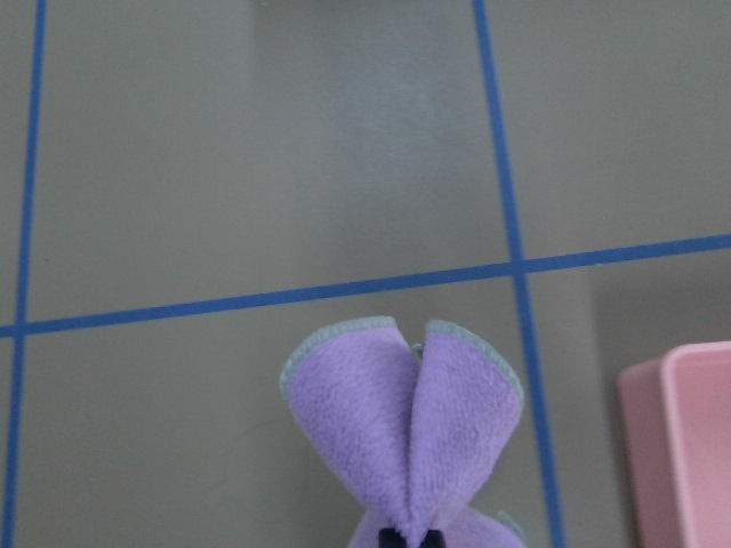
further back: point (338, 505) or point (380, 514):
point (338, 505)
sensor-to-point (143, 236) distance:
0.44 m
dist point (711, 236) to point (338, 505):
0.33 m
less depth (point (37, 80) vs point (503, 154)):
point (503, 154)
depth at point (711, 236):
0.38 m
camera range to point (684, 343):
0.37 m
